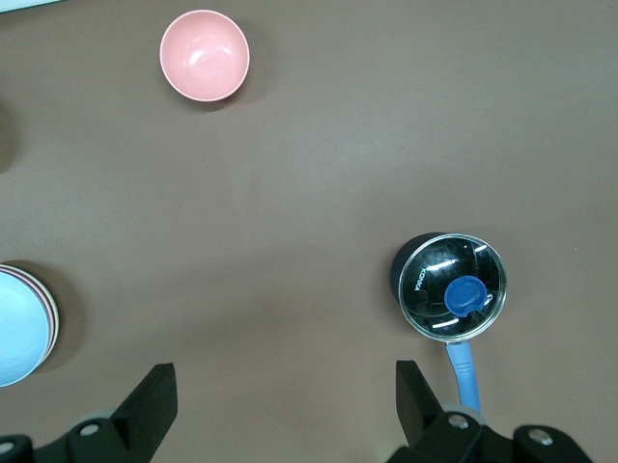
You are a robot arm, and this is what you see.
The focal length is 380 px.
Checking: how far is point (586,435) from point (185,256)? (Unit: inches) Answer in a sentence.
Answer: I get 32in.
Checking: how far is point (486,387) from point (147,231)? (Unit: inches) Answer in a sentence.
Answer: I get 27in.
Checking: how far is point (323,97) from point (547,235)? (Unit: inches) Answer in a sentence.
Answer: I get 18in.
Give me the depth of point (547,235). (Unit: inches) Answer in a sentence.
Answer: It's 26in away.
Pick the nearer of point (586,435) and point (197,40). Answer in a sentence.
Answer: Point (197,40) is closer.
